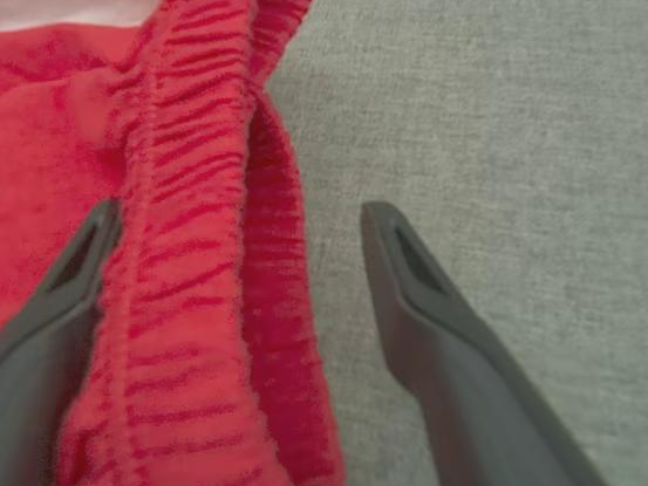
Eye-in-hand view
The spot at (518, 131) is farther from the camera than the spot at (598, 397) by 3.1 cm.
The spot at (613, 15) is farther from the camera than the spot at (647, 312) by 4.5 cm.
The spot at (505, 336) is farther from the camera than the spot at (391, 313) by 2.5 cm.
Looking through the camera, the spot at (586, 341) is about 11.6 cm away.
